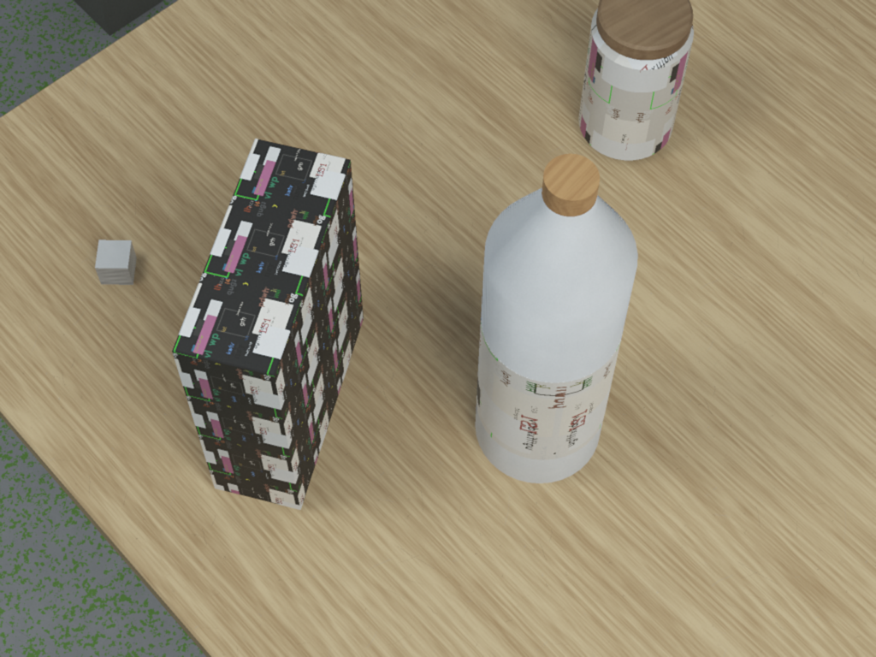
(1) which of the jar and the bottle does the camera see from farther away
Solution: The jar
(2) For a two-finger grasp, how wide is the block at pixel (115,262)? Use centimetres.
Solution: 2.8 centimetres
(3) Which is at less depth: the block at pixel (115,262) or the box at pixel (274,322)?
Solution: The box
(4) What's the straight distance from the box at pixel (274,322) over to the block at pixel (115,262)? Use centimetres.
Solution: 27.2 centimetres
